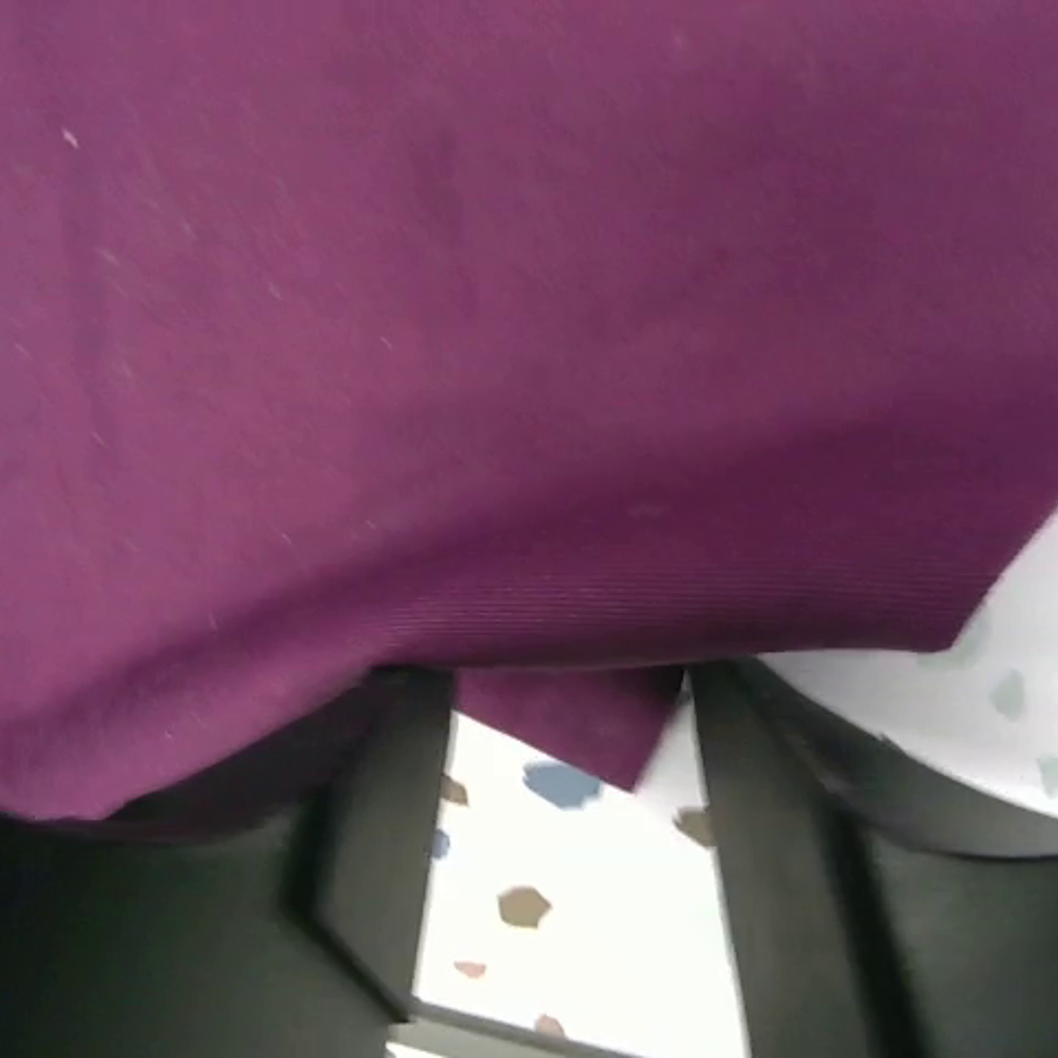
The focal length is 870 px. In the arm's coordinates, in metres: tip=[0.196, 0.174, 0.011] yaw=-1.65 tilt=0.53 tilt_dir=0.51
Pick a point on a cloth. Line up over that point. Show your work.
Cloth: at (322, 340)
Spot straight below the gripper: (574, 647)
Error right in the picture ≈ -0.043 m
Error up in the picture ≈ 0.050 m
Picture right, in the arm's axes = (cos(yaw), sin(yaw)) = (cos(-1.65), sin(-1.65)) = (-0.079, -0.997)
Picture up, in the arm's axes = (-sin(yaw), cos(yaw)) = (0.997, -0.079)
Move = error right × picture right + error up × picture up = -0.043 × (-0.079, -0.997) + 0.050 × (0.997, -0.079) = (0.053, 0.039) m
New position = tip + move = (0.196, 0.174) + (0.053, 0.039) = (0.249, 0.213) m
Distance to move = √(0.053² + 0.039²) = 0.066 m
Lined up before moving (within 0.02 m)? 0.066 ≥ 0.02, so no
